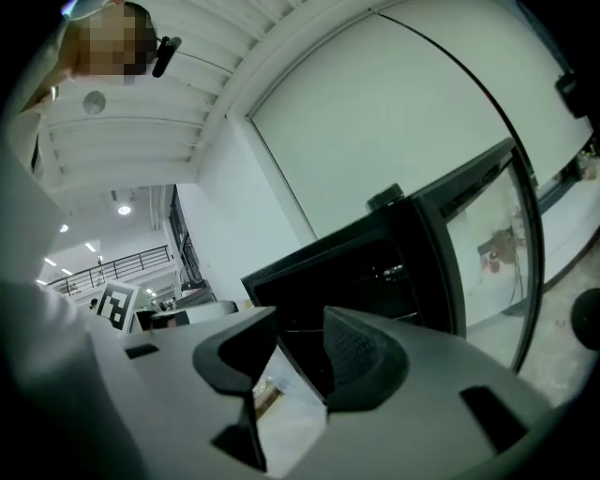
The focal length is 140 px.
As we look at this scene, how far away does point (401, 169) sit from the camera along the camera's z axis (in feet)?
2.327

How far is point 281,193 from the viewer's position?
3.603 feet

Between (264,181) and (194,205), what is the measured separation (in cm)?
174.8

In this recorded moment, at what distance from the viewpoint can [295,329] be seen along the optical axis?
320 mm

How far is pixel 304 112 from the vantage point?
36.70 inches

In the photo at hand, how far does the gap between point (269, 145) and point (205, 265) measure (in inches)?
88.24

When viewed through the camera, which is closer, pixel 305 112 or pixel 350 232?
pixel 350 232

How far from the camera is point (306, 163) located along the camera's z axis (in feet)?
3.432

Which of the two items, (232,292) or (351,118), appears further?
(232,292)

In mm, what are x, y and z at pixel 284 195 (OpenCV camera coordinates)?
(-120, -329, 1112)

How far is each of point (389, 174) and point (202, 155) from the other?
2.108m

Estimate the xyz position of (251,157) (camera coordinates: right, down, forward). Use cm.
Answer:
(-40.6, -66.6, 107.9)

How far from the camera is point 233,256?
1595 millimetres

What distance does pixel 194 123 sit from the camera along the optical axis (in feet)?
3.872

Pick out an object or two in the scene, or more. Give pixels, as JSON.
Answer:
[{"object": "door", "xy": [487, 244]}]

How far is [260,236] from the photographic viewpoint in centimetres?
125.2

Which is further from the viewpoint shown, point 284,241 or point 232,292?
point 232,292

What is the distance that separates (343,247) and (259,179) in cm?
108.6
